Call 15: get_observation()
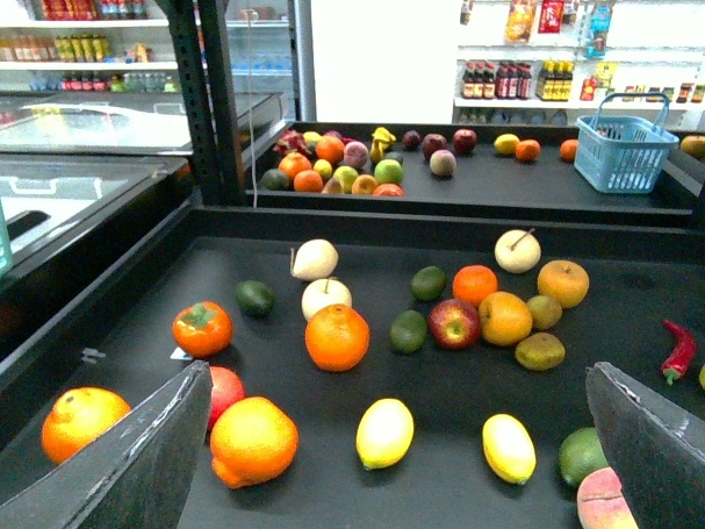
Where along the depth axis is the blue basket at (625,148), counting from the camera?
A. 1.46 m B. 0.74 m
A. 1.46 m
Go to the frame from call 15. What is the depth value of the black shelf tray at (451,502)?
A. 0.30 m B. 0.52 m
B. 0.52 m
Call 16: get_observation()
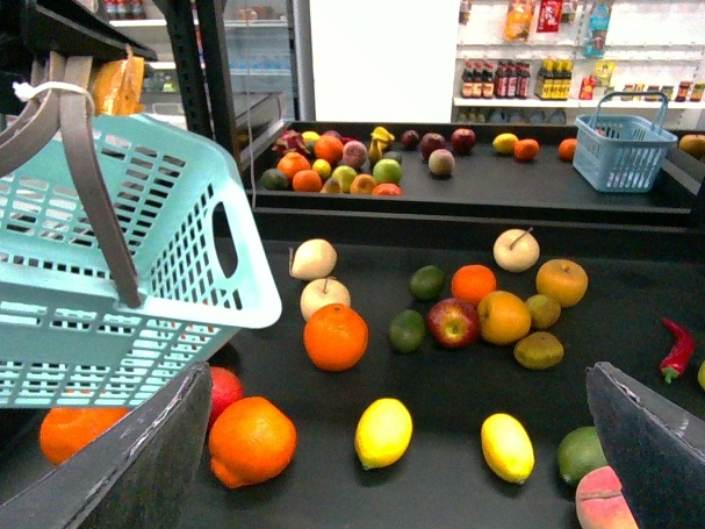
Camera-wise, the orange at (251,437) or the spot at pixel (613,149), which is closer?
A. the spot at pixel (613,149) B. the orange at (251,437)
B. the orange at (251,437)
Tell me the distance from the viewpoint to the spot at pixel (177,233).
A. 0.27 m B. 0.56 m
B. 0.56 m
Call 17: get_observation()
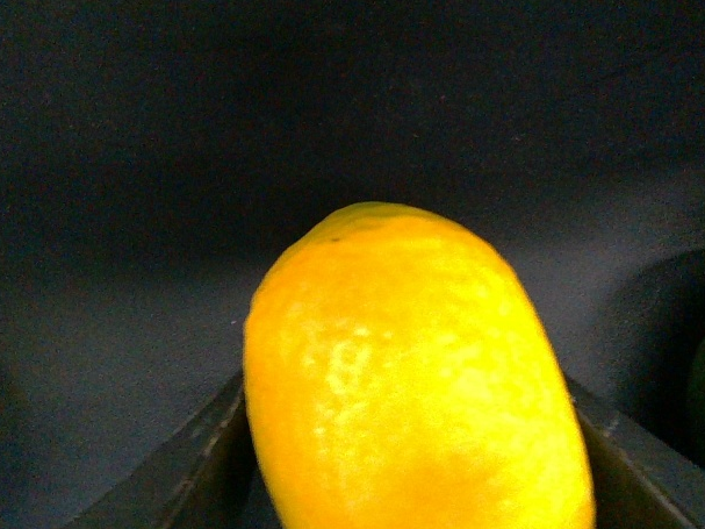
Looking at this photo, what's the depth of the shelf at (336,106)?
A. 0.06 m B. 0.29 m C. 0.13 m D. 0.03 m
C. 0.13 m
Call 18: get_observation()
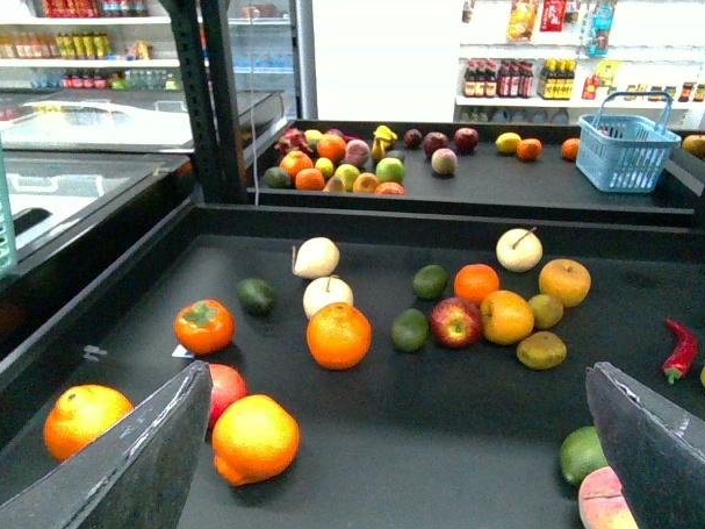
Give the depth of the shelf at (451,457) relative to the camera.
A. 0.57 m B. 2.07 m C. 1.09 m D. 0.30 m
A. 0.57 m
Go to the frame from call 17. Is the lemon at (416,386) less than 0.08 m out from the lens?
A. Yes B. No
A. Yes
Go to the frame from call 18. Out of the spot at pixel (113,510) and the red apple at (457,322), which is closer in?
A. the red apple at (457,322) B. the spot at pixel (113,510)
B. the spot at pixel (113,510)
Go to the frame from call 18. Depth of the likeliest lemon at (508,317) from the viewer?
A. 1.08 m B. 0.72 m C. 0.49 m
B. 0.72 m
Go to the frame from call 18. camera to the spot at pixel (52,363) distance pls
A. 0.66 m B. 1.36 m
A. 0.66 m
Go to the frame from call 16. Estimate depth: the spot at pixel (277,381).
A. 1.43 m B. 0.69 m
B. 0.69 m
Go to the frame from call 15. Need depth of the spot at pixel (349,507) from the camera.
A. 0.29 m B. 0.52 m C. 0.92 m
B. 0.52 m
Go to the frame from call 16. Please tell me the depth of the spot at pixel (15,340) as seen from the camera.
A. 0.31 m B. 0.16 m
A. 0.31 m
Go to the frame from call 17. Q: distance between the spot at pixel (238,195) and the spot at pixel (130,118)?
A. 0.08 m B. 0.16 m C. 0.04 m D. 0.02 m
C. 0.04 m
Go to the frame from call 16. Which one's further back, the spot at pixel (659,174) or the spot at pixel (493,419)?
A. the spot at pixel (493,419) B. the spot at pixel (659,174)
B. the spot at pixel (659,174)
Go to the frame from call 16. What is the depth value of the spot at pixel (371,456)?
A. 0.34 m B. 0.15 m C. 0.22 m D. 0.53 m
D. 0.53 m
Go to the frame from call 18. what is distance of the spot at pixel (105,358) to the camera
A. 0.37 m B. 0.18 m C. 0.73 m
C. 0.73 m
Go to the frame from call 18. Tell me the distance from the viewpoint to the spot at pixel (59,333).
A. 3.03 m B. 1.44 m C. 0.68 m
C. 0.68 m
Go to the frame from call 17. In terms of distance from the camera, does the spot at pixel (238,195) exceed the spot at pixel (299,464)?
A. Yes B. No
A. Yes
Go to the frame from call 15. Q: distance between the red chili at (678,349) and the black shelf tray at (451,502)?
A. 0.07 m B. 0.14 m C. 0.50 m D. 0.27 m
C. 0.50 m
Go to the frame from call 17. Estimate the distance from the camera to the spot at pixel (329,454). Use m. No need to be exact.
0.06 m.
